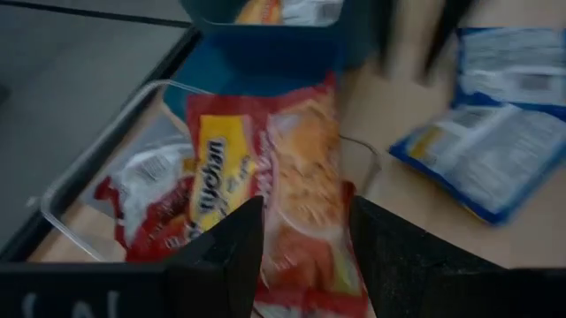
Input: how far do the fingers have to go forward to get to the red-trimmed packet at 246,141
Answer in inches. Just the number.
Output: 3.9
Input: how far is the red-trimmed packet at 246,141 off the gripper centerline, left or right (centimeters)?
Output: left: 3.8
